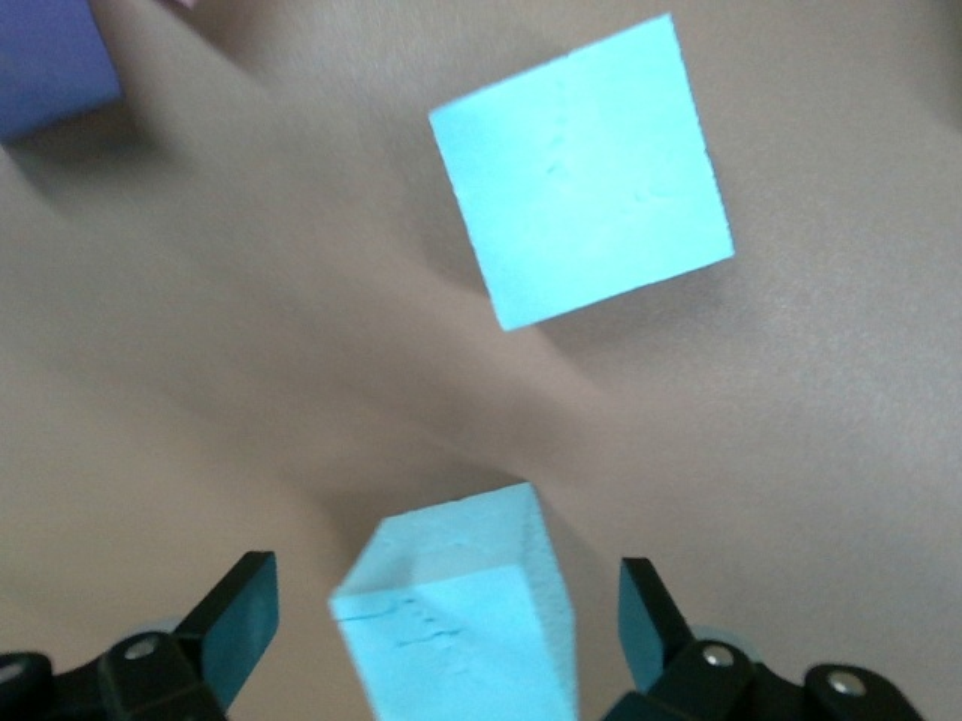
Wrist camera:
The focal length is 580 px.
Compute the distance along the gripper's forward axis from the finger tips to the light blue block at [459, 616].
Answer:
0.7 centimeters
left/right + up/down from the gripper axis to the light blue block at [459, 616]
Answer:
Right 0.2 centimeters; down 1.3 centimeters
